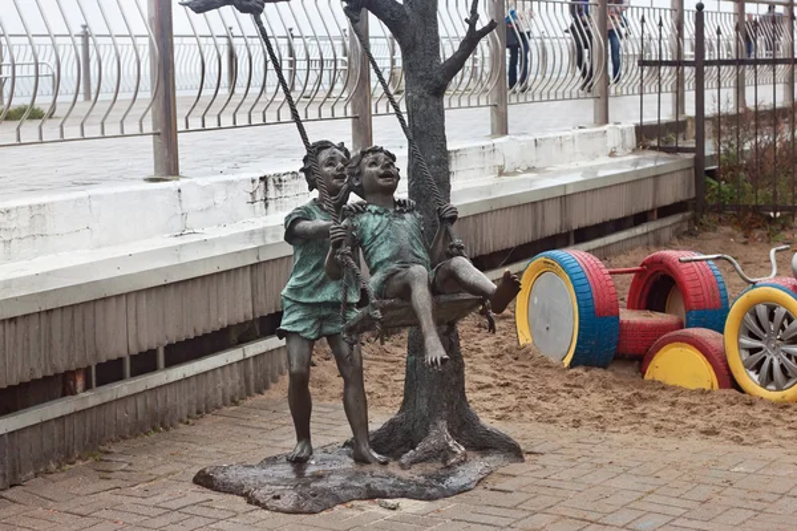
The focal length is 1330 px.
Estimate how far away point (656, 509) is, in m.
5.469
